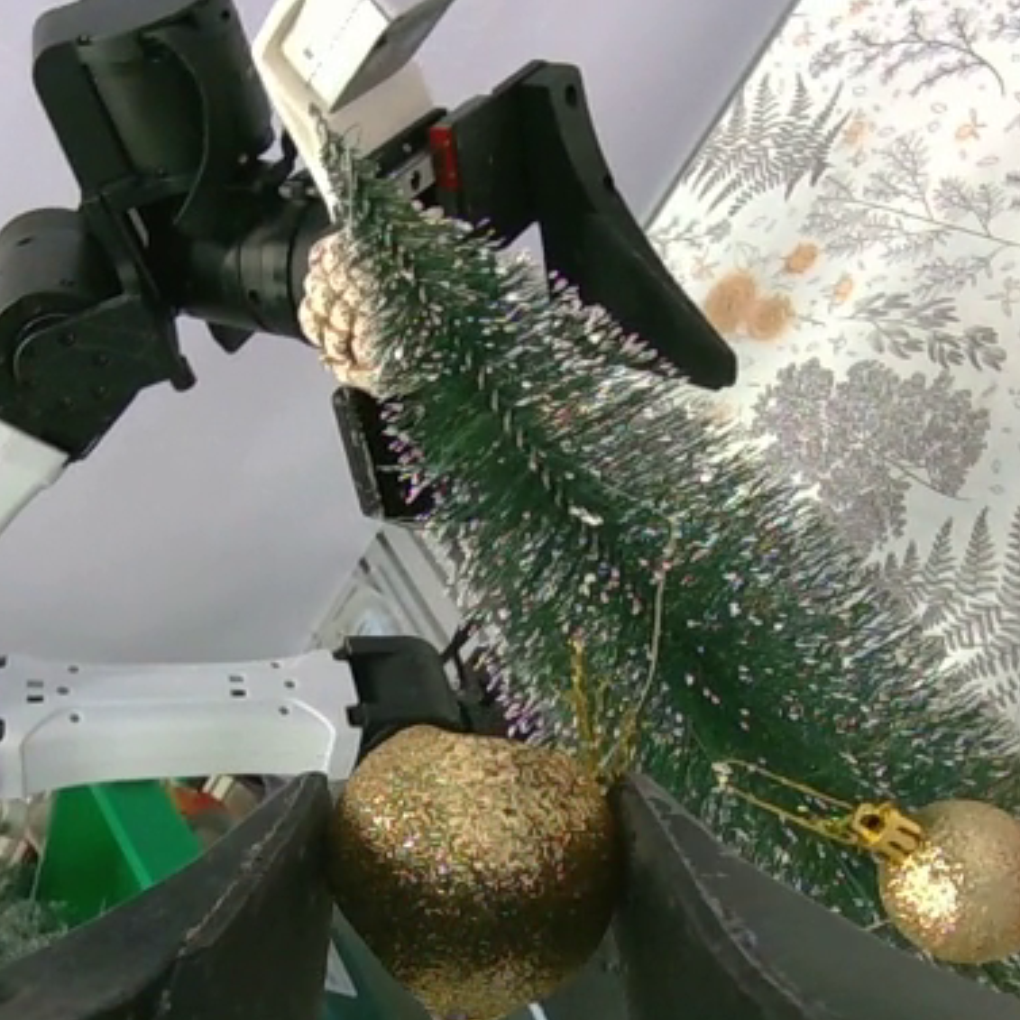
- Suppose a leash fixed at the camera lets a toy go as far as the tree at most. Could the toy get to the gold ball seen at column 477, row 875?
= yes
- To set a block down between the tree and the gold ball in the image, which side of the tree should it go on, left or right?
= left
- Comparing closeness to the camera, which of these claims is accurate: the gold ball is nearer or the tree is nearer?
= the gold ball is nearer
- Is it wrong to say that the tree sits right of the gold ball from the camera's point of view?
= no
